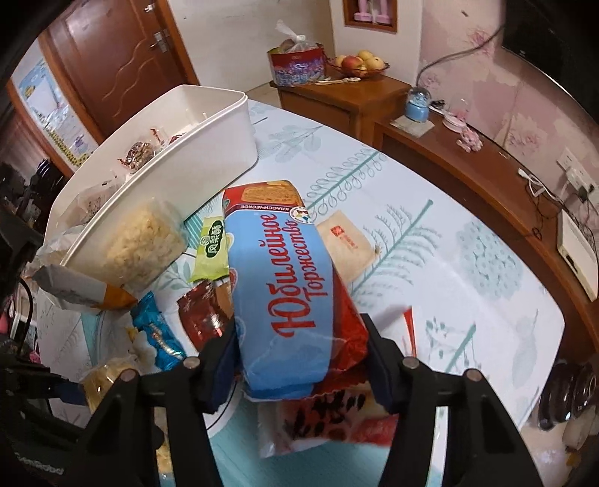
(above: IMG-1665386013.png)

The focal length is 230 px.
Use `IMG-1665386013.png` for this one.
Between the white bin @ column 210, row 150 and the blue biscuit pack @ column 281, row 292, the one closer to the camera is the blue biscuit pack.
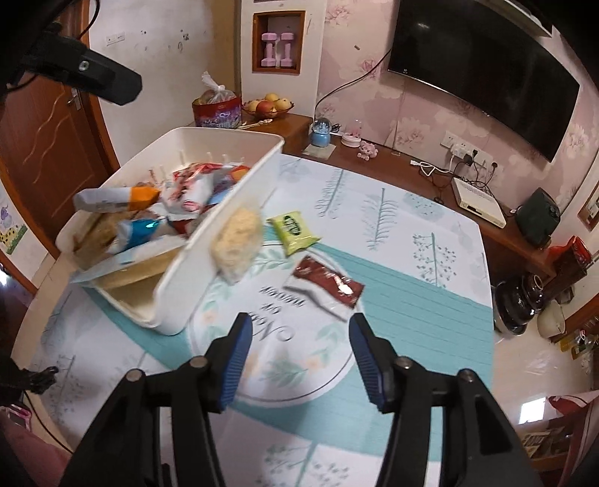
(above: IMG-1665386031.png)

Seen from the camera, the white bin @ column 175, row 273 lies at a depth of 17.8 centimetres.
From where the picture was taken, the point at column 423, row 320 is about 25.0 centimetres away.
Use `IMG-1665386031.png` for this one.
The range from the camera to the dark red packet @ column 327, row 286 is 26.1 centimetres.
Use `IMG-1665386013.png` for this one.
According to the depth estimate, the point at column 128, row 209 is 16.0 centimetres from the camera.
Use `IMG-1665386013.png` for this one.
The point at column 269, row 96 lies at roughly 166.6 centimetres from the camera.
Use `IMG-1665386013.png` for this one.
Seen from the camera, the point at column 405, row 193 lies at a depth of 20.5 centimetres.
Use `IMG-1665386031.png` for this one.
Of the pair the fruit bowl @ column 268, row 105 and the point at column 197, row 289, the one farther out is the fruit bowl @ column 268, row 105.
